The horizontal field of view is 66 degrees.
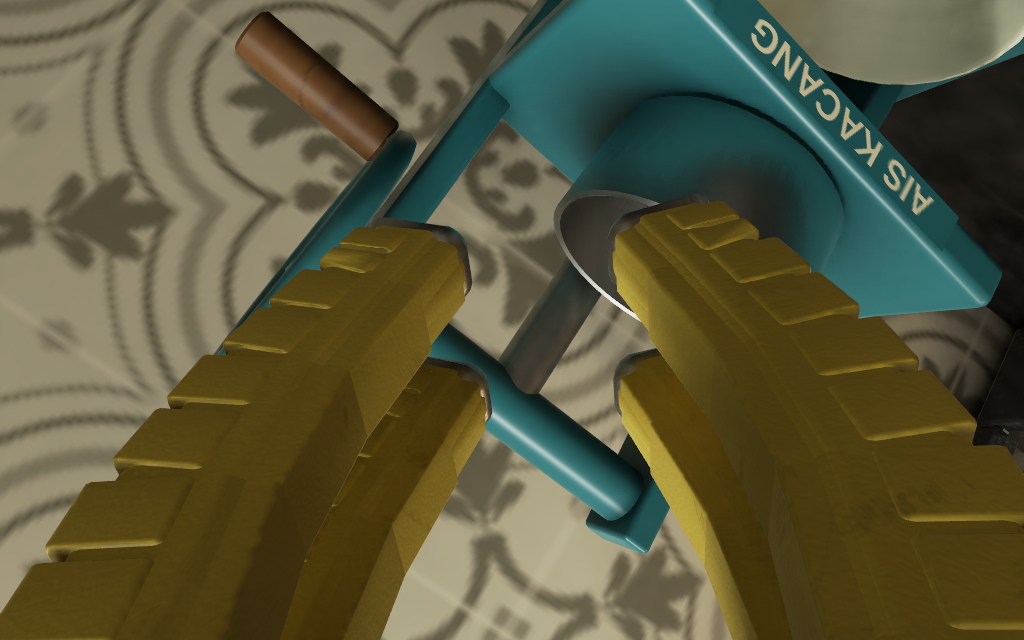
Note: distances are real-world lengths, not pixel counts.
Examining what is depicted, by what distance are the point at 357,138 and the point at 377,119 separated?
0.012 m

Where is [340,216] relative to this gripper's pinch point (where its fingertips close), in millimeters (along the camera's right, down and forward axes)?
(-65, -37, 123)

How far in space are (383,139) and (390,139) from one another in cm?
2.7

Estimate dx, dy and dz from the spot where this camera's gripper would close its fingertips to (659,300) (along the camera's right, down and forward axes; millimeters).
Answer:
(16, -5, -30)

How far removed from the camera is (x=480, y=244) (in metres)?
0.516

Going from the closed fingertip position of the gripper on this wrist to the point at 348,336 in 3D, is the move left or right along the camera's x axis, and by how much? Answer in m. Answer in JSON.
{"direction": "left", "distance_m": 0.029}

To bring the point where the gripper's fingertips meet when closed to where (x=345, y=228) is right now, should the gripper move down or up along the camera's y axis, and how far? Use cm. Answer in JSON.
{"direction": "up", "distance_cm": 3.3}

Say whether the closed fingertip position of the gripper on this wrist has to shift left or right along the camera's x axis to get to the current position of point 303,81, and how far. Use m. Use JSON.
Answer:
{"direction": "left", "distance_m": 0.091}

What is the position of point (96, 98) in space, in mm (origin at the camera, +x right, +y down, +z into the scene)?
(-247, -132, 470)

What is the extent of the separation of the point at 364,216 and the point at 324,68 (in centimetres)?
8.9

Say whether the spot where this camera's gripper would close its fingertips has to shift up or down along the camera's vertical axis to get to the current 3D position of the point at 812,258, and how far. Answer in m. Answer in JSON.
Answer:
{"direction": "up", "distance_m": 0.023}

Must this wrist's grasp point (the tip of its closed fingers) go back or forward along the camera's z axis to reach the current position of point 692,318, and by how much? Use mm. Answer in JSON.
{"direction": "back", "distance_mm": 40}

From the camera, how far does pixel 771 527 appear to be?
0.287ft

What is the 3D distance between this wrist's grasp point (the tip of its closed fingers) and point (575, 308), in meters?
0.216

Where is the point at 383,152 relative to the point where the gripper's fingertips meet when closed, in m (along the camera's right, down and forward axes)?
(-0.054, -0.064, 0.145)

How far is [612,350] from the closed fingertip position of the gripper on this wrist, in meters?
0.385

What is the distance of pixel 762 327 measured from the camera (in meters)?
0.102

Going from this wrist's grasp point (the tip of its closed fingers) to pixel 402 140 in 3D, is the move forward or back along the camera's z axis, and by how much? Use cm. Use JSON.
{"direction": "forward", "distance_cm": 15.7}

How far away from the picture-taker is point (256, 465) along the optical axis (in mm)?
91

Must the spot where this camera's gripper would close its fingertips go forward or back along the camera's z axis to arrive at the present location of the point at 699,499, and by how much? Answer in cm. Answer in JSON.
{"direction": "back", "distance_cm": 2.7}
